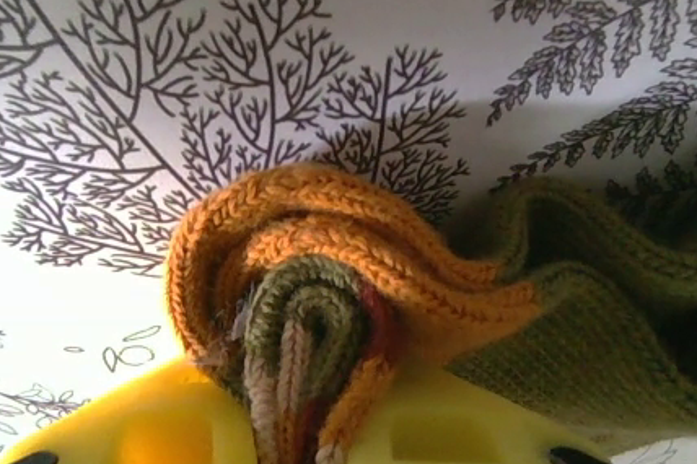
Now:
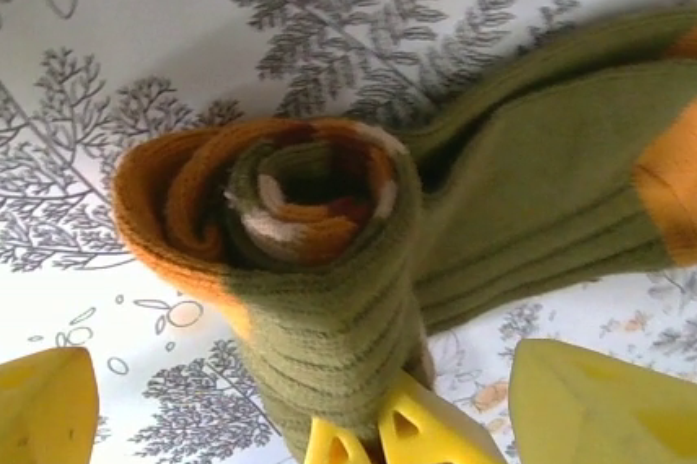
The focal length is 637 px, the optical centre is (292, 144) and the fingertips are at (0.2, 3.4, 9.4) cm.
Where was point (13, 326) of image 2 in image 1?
[42, 330]
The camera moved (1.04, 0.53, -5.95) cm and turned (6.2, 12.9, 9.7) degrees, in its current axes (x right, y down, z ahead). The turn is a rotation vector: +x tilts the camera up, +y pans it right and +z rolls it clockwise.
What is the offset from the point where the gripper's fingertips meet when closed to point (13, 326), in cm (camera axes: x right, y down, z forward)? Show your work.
Match in image 1: (42, 330)
Lens distortion: small
Without the rotation = (42, 330) rotated by (-6.2, -12.9, -9.7) degrees = (-109, 497)
Shift in y = 497 - 326 = 171 px
Pixels from centre = 497 - 144 = 353 px
Depth = (focal length * move down - pixels from centre * move ahead) / shift = (637 * 0.53 - 353 * (-5.95)) / 171 = (337.61 - (-2100.35)) / 171 = 2437.96 / 171 = 14.3 cm
Right of the camera = (x - centre x) * depth / focal length = (13 - 292) * 14.3 / 637 = -6.3 cm
Down from the camera = (y - centre y) * depth / focal length = (326 - 144) * 14.3 / 637 = 4.1 cm
From the fingertips = (right, down, depth) - fingertips = (-6.3, 4.1, 14.3) - (0.2, 3.4, 9.4) = (-6.5, 0.7, 4.9) cm
Would the fingertips close on that exact spot? no
